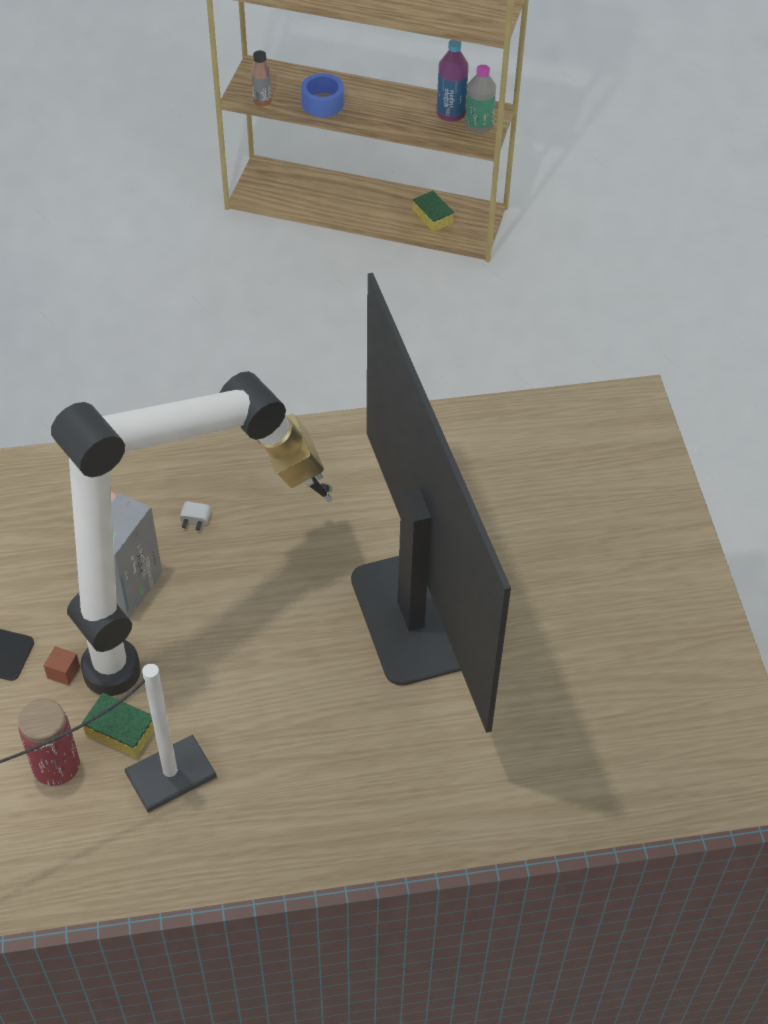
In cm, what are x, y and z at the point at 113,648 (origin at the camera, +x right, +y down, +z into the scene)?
(-37.6, 19.0, 220.1)

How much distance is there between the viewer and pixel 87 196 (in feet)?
13.175

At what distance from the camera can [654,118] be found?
4.233 metres

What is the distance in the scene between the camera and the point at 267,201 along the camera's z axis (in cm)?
399.0

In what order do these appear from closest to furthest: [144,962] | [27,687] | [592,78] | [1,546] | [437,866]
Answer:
[144,962] < [437,866] < [27,687] < [1,546] < [592,78]

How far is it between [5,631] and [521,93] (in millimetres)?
2528

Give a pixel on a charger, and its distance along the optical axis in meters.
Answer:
(195,514), 2.458 meters

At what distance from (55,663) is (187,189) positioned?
6.715 feet

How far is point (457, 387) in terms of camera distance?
3.638 m

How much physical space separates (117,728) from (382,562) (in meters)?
0.481

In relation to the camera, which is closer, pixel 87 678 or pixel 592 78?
pixel 87 678

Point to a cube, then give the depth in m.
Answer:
(61, 665), 2.272 m

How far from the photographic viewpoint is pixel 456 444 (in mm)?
2579

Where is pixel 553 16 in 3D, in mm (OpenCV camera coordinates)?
(482, -1408, 4502)

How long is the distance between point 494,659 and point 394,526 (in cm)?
53.1

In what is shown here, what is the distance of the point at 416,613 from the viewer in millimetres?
2313

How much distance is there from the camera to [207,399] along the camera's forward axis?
6.717 feet

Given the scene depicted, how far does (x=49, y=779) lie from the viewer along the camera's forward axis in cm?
217.4

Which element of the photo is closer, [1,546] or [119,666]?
[119,666]
